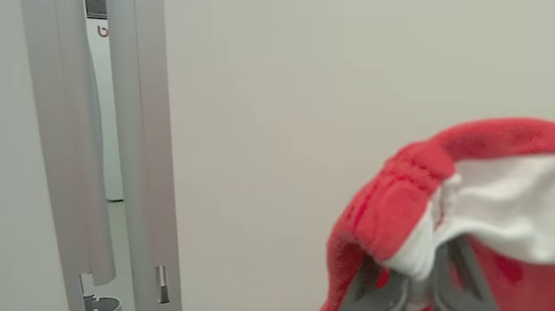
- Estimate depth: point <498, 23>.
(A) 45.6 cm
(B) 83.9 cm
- A
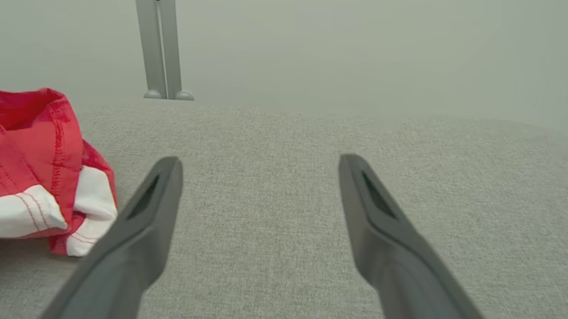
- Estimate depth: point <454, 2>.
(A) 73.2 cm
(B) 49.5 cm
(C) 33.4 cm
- A
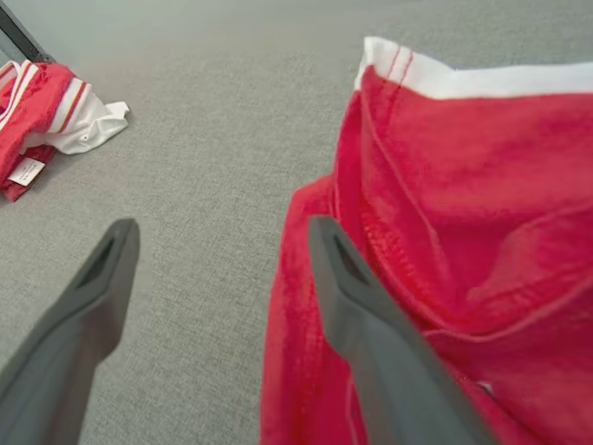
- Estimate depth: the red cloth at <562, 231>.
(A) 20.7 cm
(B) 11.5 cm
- B
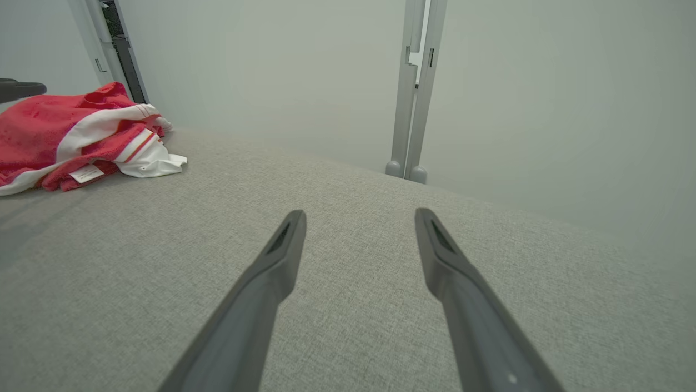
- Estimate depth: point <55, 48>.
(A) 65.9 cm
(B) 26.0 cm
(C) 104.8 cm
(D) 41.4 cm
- A
